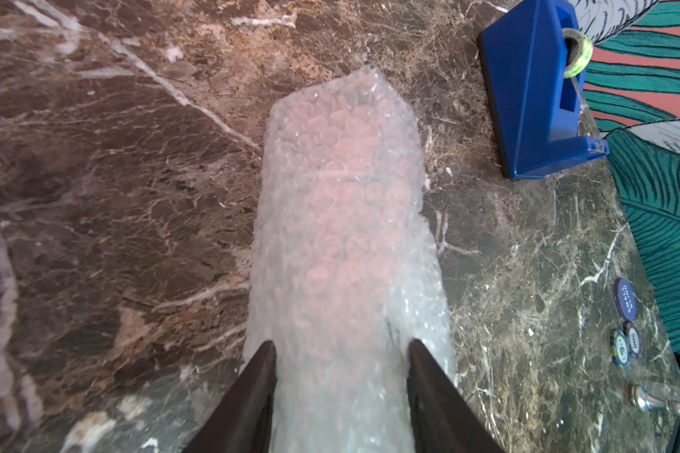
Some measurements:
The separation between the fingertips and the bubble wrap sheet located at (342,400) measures 16 mm.
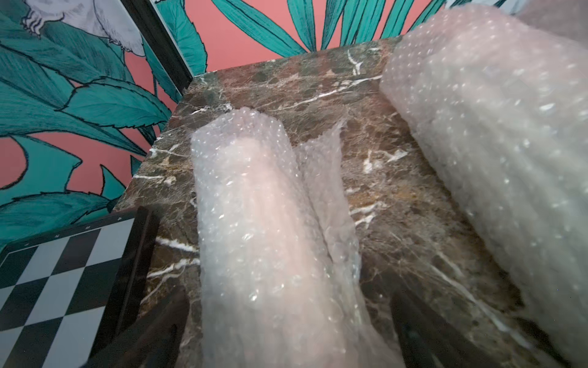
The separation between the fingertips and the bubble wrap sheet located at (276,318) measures 11 mm.
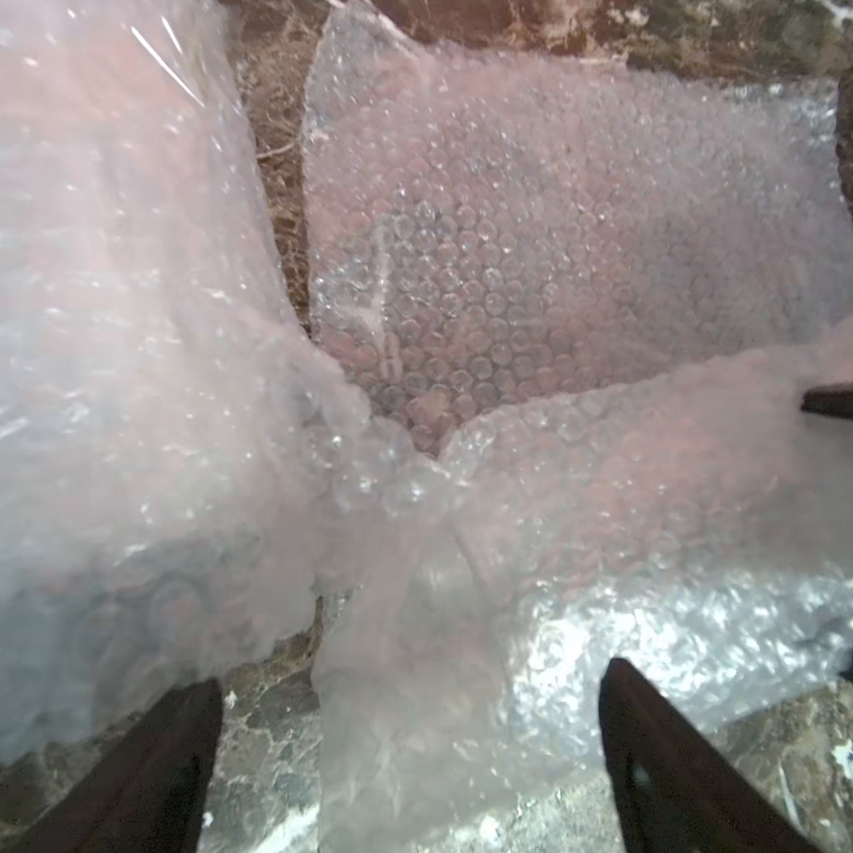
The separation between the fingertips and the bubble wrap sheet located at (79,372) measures 84 mm.
